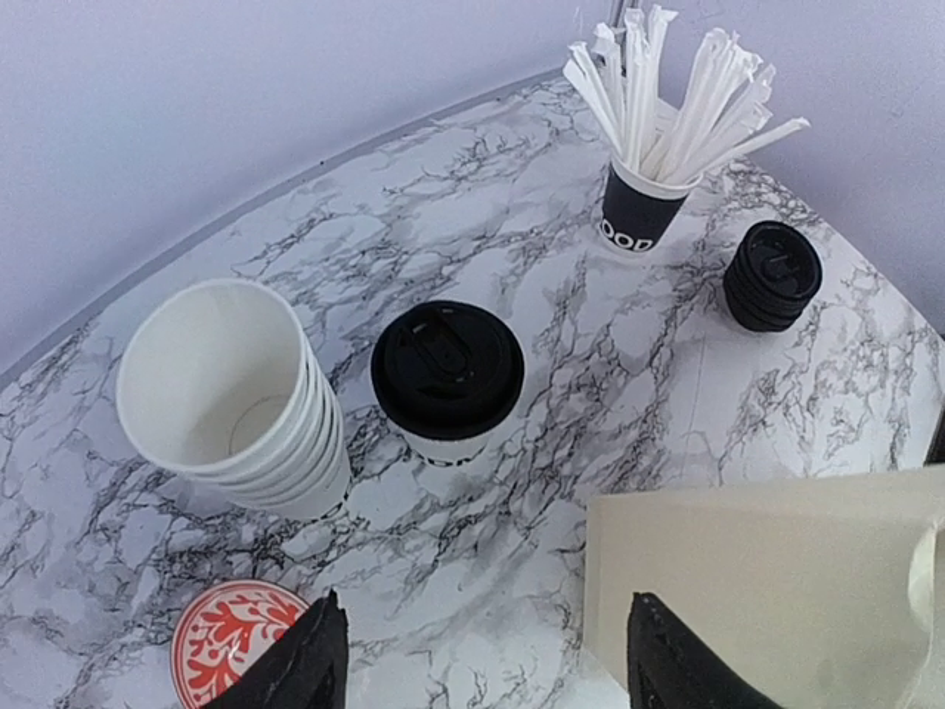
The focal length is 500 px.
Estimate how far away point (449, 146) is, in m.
0.552
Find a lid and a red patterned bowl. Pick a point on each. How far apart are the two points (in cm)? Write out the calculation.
Lid: pixel (448, 362), depth ≈ 27.9 cm
Red patterned bowl: pixel (234, 619), depth ≈ 27.8 cm
Gap in the image plane ≈ 22.8 cm
Depth gap = 27.9 - 27.8 = 0.1 cm
Distance = √(gap in the image plane² + depth gap²) = √(22.8² + 0.1²) = 22.8 cm
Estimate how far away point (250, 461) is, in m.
0.174
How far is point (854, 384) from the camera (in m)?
0.434
